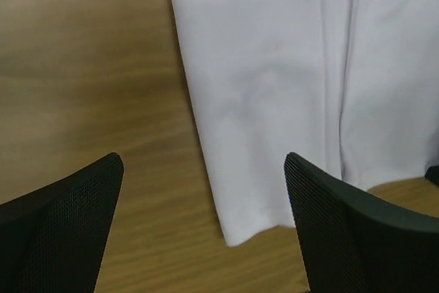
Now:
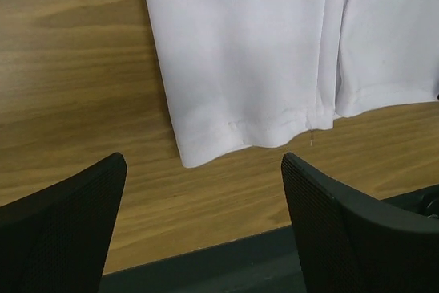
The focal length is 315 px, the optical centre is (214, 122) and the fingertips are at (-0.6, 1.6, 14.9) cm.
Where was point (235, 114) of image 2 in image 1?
[264, 202]
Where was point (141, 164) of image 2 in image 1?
[193, 244]
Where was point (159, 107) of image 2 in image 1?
[207, 201]
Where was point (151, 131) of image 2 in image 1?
[201, 219]
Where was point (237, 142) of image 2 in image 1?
[267, 223]
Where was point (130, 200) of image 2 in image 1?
[185, 274]
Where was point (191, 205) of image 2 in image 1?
[232, 274]
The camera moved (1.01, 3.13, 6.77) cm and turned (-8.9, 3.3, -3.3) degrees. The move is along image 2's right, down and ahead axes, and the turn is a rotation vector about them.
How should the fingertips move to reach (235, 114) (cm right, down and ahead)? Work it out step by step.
In image 1: (264, 202)
Lens distortion: small
Without the rotation = (264, 202) rotated by (8.9, -3.3, 3.3) degrees = (241, 153)
Disparity in y = 153 − 114 = 39 px
Pixels from centre = 153 − 122 = 31 px
Depth = (focal length × move down − pixels from centre × move ahead) ÷ disparity = (315 × 3.13 − 31 × 6.77) ÷ 39 = (985.95 − 209.87) ÷ 39 = 776.08 ÷ 39 = 19.9 cm
Right of the camera = (x − centre x) × depth ÷ focal length = (235 − 214) × 19.9 ÷ 315 = 1.3 cm
Down from the camera = (y − centre y) × depth ÷ focal length = (114 − 122) × 19.9 ÷ 315 = -0.5 cm
From the fingertips = (right, down, depth) − fingertips = (1.3, -0.5, 19.9) − (-0.6, 1.6, 14.9) = (1.9, -2.1, 5.0) cm
Between the fingers? no
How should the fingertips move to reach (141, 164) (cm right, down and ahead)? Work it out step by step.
In image 1: (193, 244)
Lens distortion: small
Without the rotation = (193, 244) rotated by (8.9, -3.3, 3.3) degrees = (171, 189)
Disparity in x = 171 − 141 = 30 px
Pixels from centre = 171 − 214 = -43 px
Depth = (focal length × move right − pixels from centre × move ahead) ÷ disparity = (315 × 1.01 − (-43) × 6.77) ÷ 30 = (318.15 − (-291.11)) ÷ 30 = 609.26 ÷ 30 = 20.3 cm
Right of the camera = (x − centre x) × depth ÷ focal length = (141 − 214) × 20.3 ÷ 315 = -4.7 cm
Down from the camera = (y − centre y) × depth ÷ focal length = (164 − 122) × 20.3 ÷ 315 = 2.7 cm
From the fingertips = (right, down, depth) − fingertips = (-4.7, 2.7, 20.3) − (-0.6, 1.6, 14.9) = (-4.1, 1.1, 5.4) cm
Between the fingers? no
